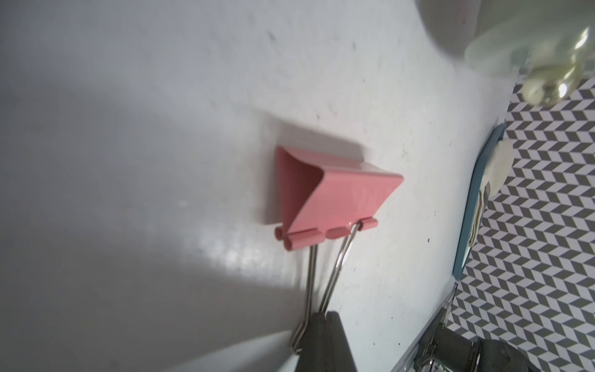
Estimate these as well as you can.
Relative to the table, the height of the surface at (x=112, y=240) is 0.000 m.
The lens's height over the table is 0.050 m.
